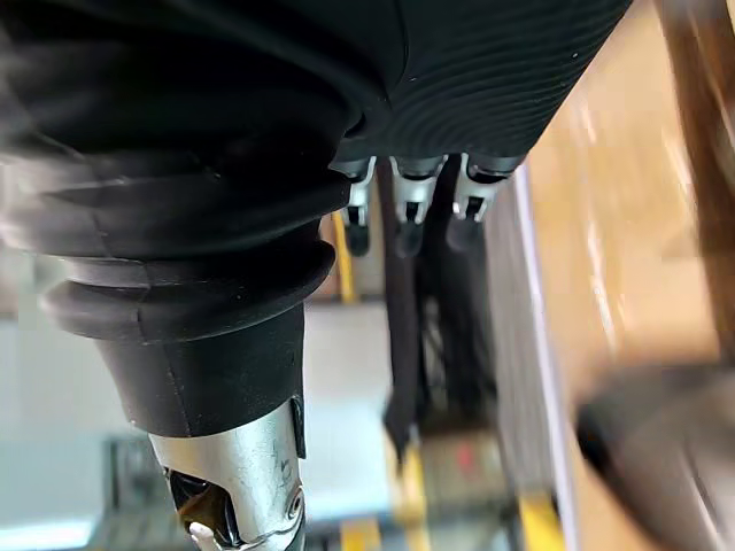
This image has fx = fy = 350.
Query: How far is the point at (656, 468) away from the point at (141, 416), in mm? Digits only.
Result: 238
Query: Is the point at (211, 122) more remote from the camera than the point at (141, 416)?
Result: No.
Query: Depth to the point at (224, 288), please. (in mm) Digits only.
Result: 66
